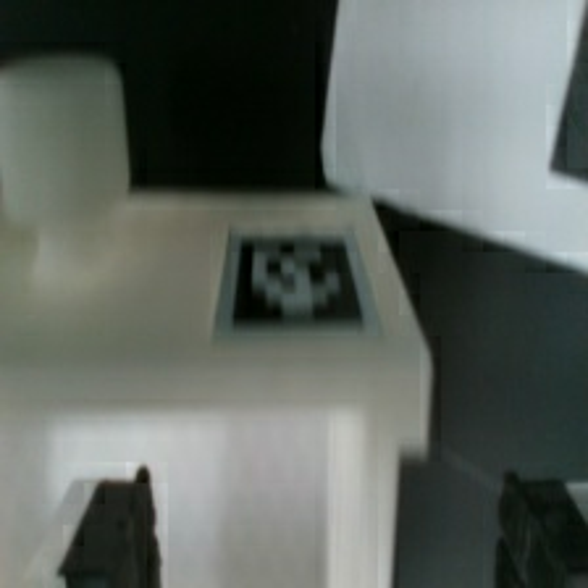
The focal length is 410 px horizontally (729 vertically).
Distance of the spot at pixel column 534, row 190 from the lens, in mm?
97 millimetres.
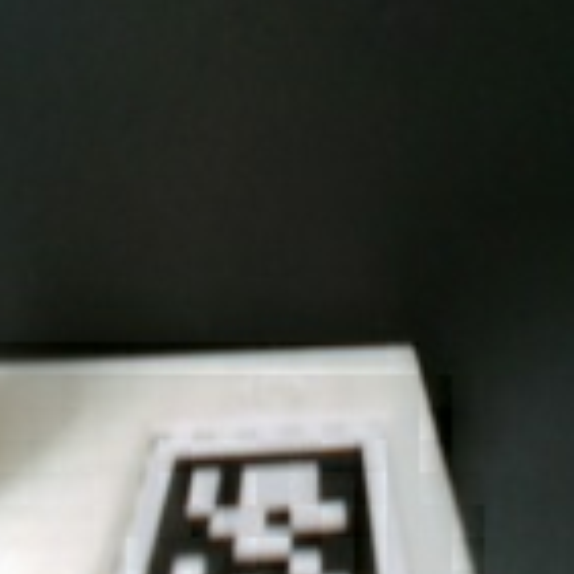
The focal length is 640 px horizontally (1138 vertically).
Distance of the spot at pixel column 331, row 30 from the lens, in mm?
82 millimetres.
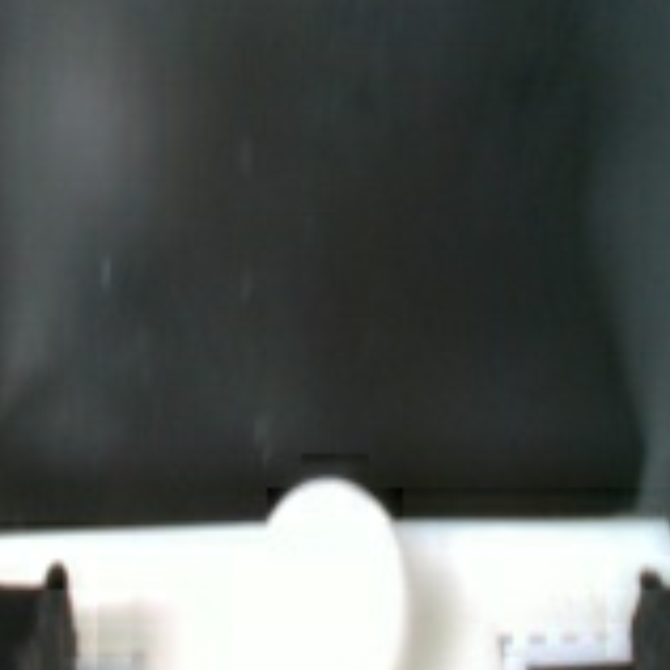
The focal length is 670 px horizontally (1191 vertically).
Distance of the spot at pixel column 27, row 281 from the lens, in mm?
102 millimetres.
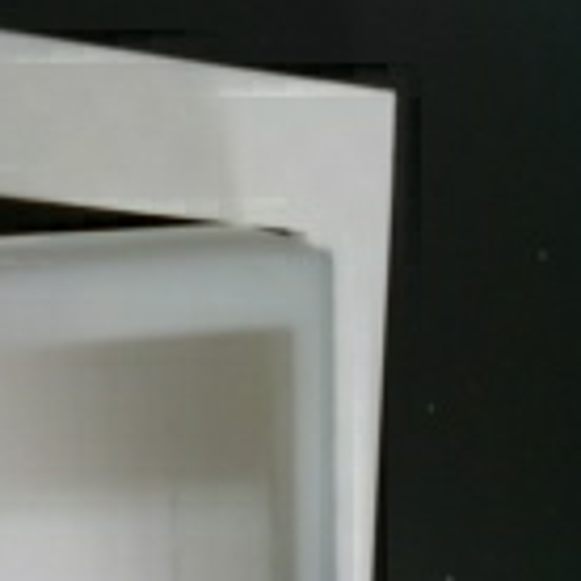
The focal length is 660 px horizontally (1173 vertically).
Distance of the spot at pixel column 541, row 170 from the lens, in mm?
198 millimetres.
